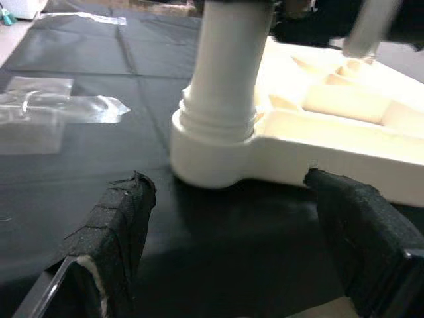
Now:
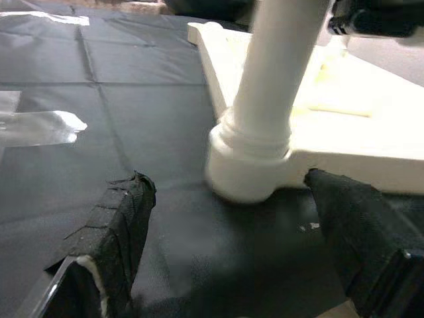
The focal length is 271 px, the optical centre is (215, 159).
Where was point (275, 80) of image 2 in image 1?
moved
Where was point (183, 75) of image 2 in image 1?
hidden
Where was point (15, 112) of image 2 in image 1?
[70, 95]
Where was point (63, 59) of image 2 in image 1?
[106, 54]
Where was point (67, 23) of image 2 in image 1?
[107, 23]
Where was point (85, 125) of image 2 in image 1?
[128, 109]
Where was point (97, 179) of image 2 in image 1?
[141, 152]
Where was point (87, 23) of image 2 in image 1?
[125, 23]
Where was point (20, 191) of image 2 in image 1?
[79, 156]
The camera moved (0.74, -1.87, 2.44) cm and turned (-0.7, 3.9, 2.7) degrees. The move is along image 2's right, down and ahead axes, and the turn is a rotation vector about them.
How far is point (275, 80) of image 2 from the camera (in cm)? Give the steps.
In image 1: it moved, so can't triangulate
Depth: about 13.2 cm
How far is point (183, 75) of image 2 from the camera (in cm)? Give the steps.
In image 1: hidden, so can't triangulate
Depth: about 39.3 cm
